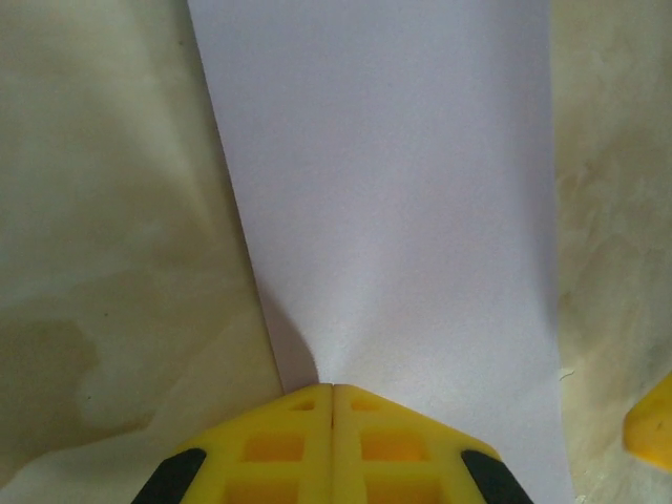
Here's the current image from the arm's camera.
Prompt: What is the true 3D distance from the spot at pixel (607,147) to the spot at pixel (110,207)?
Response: about 150mm

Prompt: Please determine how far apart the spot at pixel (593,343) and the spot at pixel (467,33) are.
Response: about 125mm

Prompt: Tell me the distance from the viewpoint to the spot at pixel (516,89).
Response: about 109mm

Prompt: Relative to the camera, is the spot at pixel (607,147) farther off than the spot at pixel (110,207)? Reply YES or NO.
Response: YES

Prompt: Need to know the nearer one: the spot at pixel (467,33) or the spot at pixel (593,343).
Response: the spot at pixel (467,33)

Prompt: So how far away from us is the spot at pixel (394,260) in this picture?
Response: about 98mm

